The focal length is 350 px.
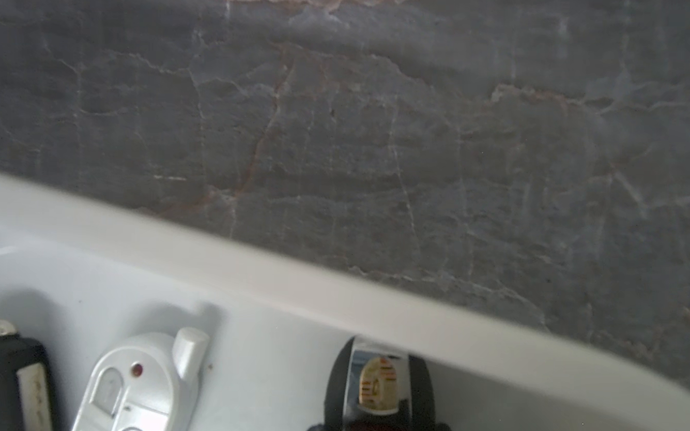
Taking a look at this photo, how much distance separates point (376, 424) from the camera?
0.256 ft

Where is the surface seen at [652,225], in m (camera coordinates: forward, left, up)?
(0.092, -0.089, -0.003)

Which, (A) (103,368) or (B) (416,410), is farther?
(A) (103,368)

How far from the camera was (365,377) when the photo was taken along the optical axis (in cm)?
8.2

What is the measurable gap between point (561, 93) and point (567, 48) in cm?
1.3

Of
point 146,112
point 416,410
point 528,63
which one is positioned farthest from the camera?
point 146,112

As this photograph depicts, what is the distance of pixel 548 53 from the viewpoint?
0.103 metres

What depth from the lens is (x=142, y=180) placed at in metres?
0.123

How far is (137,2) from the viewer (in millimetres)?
132

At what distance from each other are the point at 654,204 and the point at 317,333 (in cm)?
10.5

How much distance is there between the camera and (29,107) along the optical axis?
0.446ft

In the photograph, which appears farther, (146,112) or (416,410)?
(146,112)

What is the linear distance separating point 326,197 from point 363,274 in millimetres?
26

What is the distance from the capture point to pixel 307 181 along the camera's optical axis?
0.113m

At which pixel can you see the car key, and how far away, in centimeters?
[374, 389], 8.1 centimeters

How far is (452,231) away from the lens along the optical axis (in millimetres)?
103

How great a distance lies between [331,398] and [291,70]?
94 millimetres

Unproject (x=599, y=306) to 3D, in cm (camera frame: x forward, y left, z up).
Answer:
(9.3, -7.4, -2.5)
